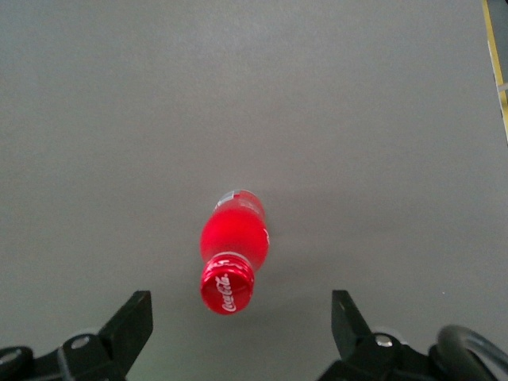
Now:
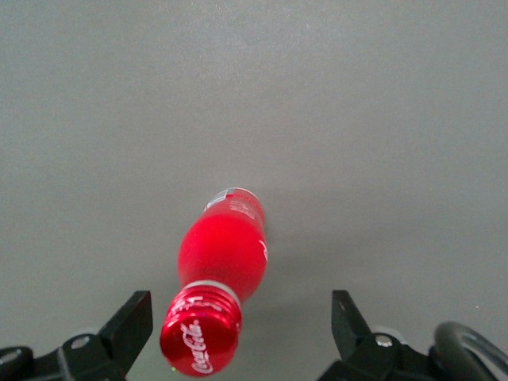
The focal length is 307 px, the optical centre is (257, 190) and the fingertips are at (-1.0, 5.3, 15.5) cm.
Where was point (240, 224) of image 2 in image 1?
[248, 216]
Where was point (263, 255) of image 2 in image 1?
[266, 241]
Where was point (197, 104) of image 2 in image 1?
[206, 110]
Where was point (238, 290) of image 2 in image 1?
[251, 261]
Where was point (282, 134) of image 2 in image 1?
[279, 140]
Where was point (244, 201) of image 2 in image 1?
[249, 200]
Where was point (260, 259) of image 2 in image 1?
[265, 243]
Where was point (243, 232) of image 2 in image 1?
[251, 222]
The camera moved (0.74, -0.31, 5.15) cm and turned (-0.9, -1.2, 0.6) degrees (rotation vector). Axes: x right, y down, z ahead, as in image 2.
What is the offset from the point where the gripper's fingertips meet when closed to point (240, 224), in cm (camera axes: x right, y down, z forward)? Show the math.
In image 1: (248, 216)
Lens distortion: small
With the camera's turn undone = (248, 216) rotated by (0.9, 1.2, -0.6) degrees = (255, 211)
Disparity in x = 255 - 240 = 15 px
Pixels from centre = 255 - 257 = -2 px
Depth = (focal length * move right - pixels from centre * move ahead) / disparity = (307 * 0.74 - (-2) * 5.15) / 15 = (227.18 - (-10.3)) / 15 = 237.48 / 15 = 15.8 cm
Right of the camera = (x - centre x) * depth / focal length = (240 - 257) * 15.8 / 307 = -0.9 cm
Down from the camera = (y - centre y) * depth / focal length = (224 - 190) * 15.8 / 307 = 1.7 cm
Offset = (right, down, depth) - fingertips = (-0.9, 1.7, 15.8) - (-1.0, 5.3, 15.5) = (0.1, -3.6, 0.3) cm
If I closed now, would that point be between the fingertips? no
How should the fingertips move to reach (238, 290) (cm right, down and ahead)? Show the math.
In image 1: (251, 261)
Lens distortion: small
With the camera's turn undone = (251, 261) rotated by (0.9, 1.2, -0.6) degrees = (258, 256)
Disparity in y = 256 - 290 = -34 px
Pixels from centre = 256 - 190 = 66 px
Depth = (focal length * move down - pixels from centre * move ahead) / disparity = (307 * (-0.31) - 66 * 5.15) / (-34) = (-95.17 - 339.9) / (-34) = -435.07 / (-34) = 12.8 cm
Right of the camera = (x - centre x) * depth / focal length = (238 - 257) * 12.8 / 307 = -0.8 cm
Down from the camera = (y - centre y) * depth / focal length = (290 - 190) * 12.8 / 307 = 4.2 cm
Offset = (right, down, depth) - fingertips = (-0.8, 4.2, 12.8) - (-1.0, 5.3, 15.5) = (0.2, -1.1, -2.7) cm
If I closed now, would that point be between the fingertips? maybe
